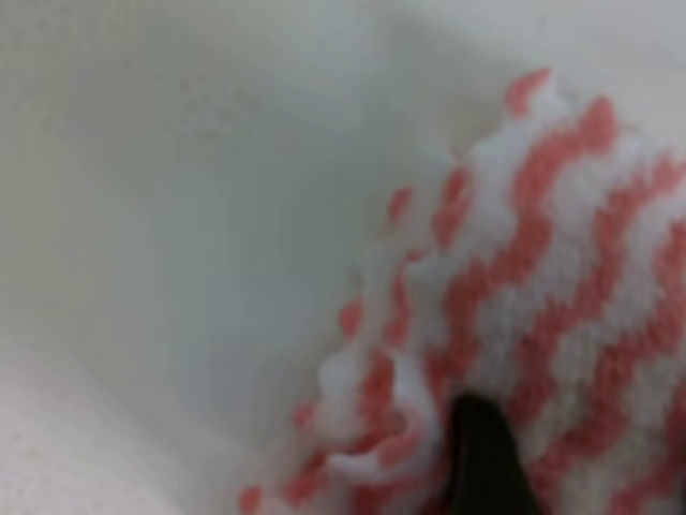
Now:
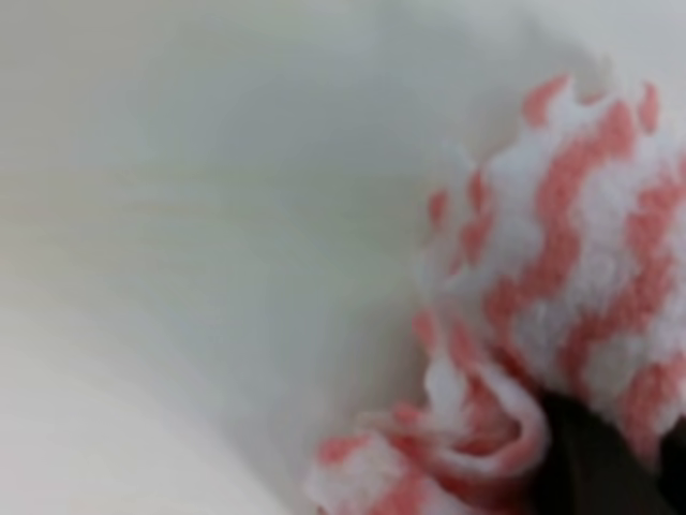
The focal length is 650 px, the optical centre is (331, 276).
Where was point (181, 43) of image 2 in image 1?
out of view
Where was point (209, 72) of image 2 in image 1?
out of view
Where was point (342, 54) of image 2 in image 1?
out of view
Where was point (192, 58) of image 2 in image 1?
out of view
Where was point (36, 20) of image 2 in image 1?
out of view
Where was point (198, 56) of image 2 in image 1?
out of view
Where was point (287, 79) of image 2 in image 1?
out of view
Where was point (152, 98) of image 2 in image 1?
out of view
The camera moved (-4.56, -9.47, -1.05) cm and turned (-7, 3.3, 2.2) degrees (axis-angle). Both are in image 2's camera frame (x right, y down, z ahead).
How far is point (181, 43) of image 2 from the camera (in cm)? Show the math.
In image 1: out of view, so can't triangulate
Depth ~ 12.4 cm
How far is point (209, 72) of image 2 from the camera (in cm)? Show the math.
In image 1: out of view, so can't triangulate
Depth ~ 12.6 cm
